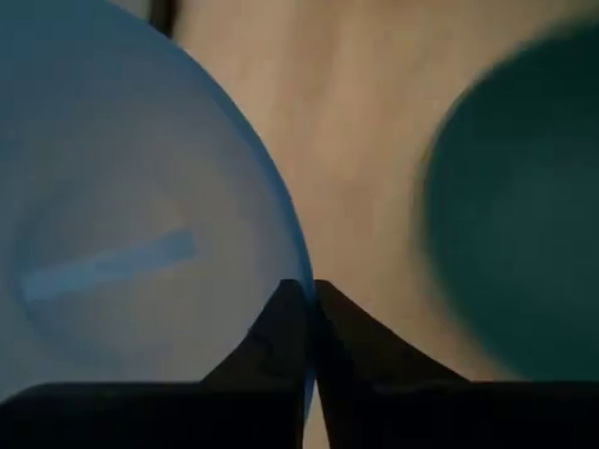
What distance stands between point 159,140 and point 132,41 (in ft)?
0.10

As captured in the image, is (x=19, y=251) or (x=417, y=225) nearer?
(x=19, y=251)

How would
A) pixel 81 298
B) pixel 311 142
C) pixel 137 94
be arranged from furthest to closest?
pixel 311 142
pixel 81 298
pixel 137 94

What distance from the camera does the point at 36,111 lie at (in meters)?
0.13

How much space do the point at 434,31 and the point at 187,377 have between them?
25.5cm

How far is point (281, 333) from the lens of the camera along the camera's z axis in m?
0.07

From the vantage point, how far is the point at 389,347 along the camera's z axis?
2.74 inches

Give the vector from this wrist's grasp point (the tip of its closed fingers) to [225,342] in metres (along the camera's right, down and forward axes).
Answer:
(-0.028, 0.019, 0.022)

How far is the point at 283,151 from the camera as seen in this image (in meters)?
0.31

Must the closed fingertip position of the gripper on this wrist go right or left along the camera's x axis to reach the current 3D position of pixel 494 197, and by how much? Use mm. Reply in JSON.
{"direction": "right", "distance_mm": 97}

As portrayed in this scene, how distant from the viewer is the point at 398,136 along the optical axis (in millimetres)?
268

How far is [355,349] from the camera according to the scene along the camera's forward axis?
0.07m

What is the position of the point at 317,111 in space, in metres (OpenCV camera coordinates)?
(0.013, -0.082, 0.297)

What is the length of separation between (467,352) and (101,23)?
0.23 m

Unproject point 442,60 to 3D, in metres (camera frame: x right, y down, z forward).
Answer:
(0.090, -0.104, 0.262)

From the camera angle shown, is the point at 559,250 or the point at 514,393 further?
the point at 559,250

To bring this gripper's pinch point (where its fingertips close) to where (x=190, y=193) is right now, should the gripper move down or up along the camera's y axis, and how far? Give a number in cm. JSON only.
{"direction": "up", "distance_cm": 3.0}

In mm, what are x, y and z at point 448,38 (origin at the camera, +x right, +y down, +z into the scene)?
(95, -119, 263)

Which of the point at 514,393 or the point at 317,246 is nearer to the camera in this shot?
the point at 514,393

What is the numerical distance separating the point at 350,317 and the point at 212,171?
2.78 inches

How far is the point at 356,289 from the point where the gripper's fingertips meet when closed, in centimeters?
16.1

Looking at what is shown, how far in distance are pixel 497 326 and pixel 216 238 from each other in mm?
166

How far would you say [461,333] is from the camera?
9.16 inches

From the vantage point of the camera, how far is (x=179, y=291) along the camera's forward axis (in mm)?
140

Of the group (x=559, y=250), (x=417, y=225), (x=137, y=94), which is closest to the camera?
(x=137, y=94)

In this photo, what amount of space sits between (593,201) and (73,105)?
23.1 centimetres

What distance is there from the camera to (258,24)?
0.34 m
